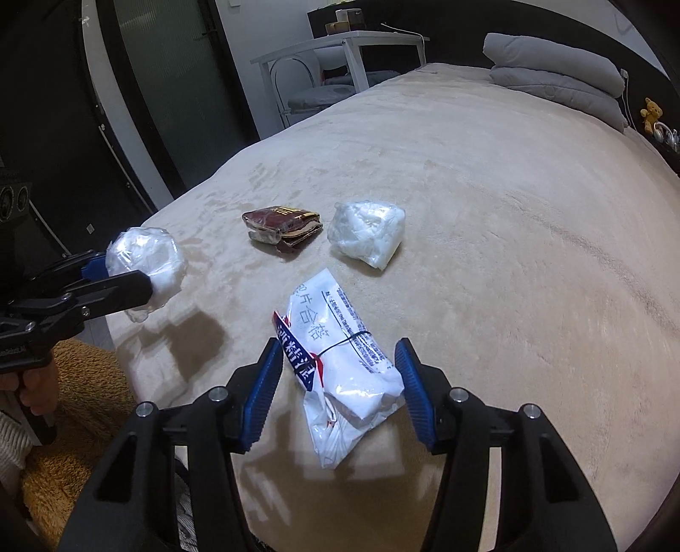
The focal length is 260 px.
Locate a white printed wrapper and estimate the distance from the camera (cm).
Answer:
(340, 361), 10.0 cm

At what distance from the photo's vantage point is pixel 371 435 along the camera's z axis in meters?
0.13

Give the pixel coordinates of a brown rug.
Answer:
[84,381]

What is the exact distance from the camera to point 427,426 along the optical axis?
68 millimetres

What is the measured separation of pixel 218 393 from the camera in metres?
0.07

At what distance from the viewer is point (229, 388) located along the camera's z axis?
0.265ft

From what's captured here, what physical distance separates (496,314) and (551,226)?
122 mm

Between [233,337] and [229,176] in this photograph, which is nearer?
[233,337]

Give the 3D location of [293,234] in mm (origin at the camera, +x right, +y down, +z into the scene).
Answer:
(-36, -40, 214)

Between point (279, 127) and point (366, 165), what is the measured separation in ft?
4.17

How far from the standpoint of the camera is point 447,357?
146 mm

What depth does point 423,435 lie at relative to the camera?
0.230 feet

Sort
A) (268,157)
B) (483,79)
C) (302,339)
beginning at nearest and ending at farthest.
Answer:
(302,339)
(268,157)
(483,79)

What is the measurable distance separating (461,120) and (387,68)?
1.62 metres

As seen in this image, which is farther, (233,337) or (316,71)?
(316,71)

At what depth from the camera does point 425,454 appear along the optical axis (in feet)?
0.38

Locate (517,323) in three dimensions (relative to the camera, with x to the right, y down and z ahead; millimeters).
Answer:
(123, 28, 145)

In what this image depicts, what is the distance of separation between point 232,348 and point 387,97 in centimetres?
67.8

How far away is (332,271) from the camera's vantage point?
0.20 metres
